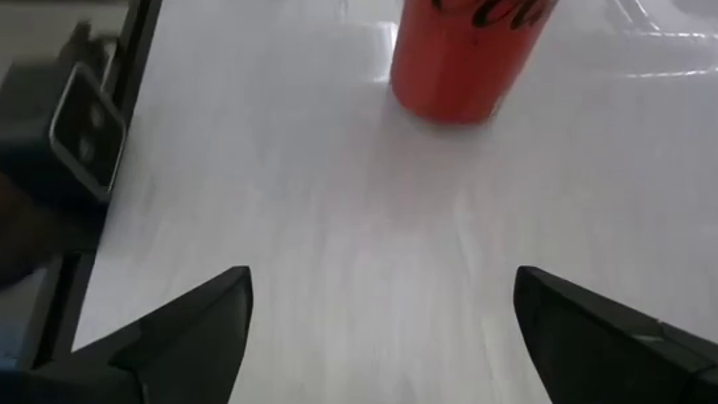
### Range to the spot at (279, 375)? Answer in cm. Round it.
16 centimeters

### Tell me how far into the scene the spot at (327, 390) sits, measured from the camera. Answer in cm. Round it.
16 centimeters

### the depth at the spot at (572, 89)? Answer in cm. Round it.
27 centimeters

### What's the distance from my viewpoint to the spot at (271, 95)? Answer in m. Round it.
0.24 meters

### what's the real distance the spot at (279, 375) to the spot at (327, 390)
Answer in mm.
20 millimeters

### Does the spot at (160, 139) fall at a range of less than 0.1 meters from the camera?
No

